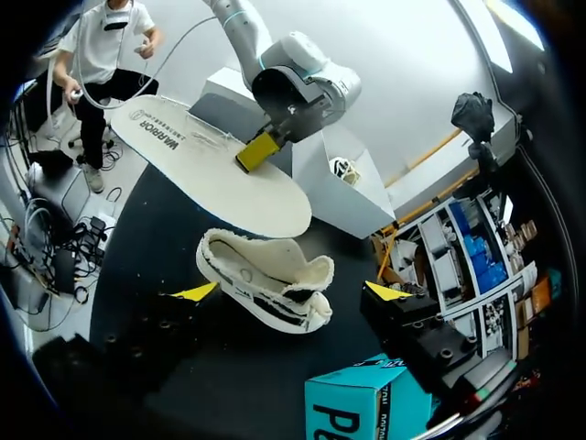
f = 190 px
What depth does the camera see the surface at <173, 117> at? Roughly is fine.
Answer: ~14 centimetres
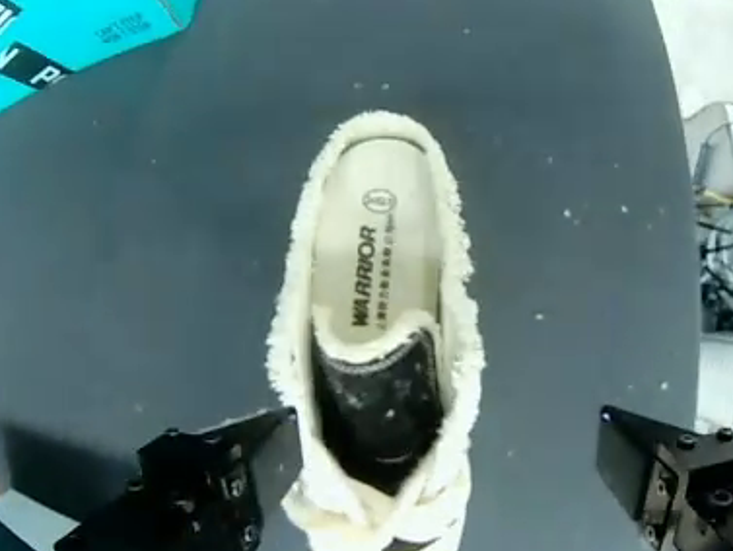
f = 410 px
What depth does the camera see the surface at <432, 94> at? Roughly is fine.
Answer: ~23 centimetres
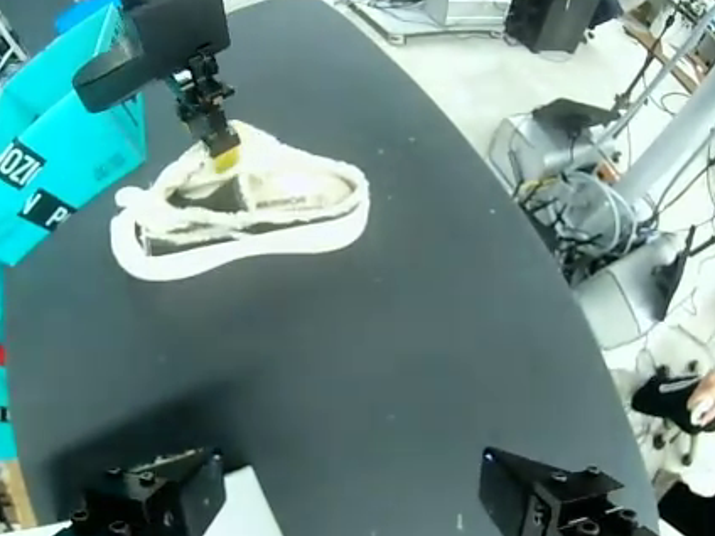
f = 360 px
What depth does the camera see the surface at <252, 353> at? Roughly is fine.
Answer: ~30 centimetres
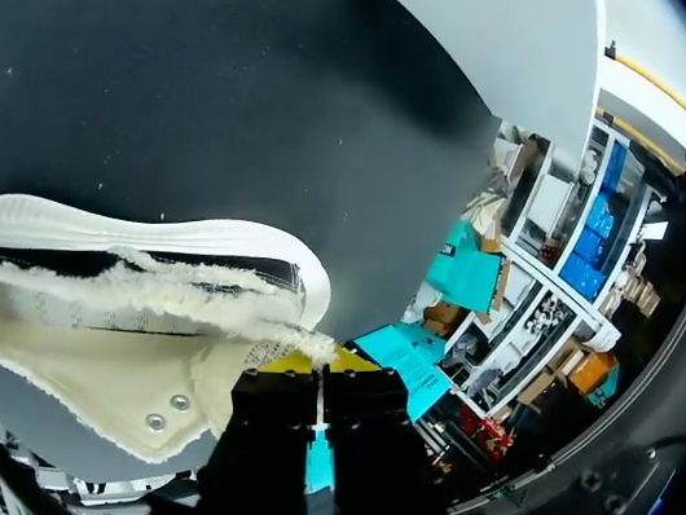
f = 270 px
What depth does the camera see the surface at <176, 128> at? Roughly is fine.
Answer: ~11 centimetres
